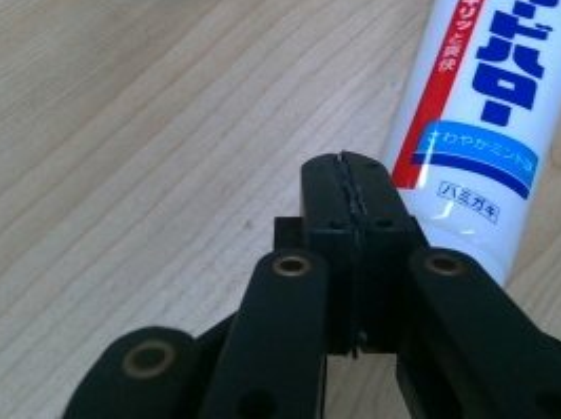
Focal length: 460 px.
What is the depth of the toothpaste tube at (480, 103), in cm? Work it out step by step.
Real span ~ 4.6 cm
Opposite edges: (409, 79), (552, 129)
Span in pixels = sqrt((552 - 409)**2 + (129 - 79)**2) = 151 px
Depth = focal length * real span / span in pixels = 460 * 4.6 / 151 = 14.0 cm
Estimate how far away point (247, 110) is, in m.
0.157
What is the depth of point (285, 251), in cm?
7.6
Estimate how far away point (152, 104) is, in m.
0.158
